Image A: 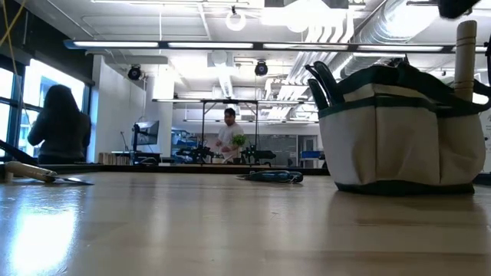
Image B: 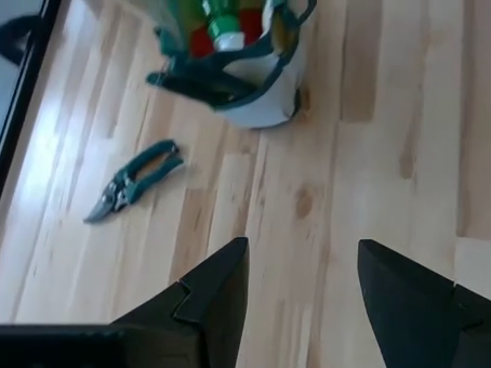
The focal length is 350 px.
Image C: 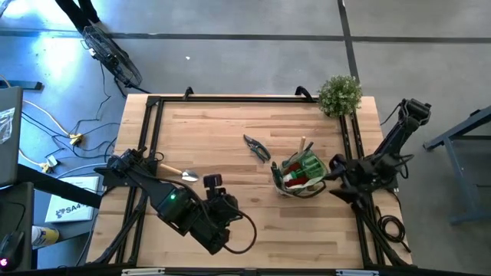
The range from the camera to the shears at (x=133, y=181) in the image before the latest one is 45.5 cm.
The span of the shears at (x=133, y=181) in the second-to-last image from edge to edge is 4.6 cm.
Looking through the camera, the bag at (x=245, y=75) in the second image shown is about 31.9 cm away.
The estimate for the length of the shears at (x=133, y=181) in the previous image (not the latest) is 16.1 cm.
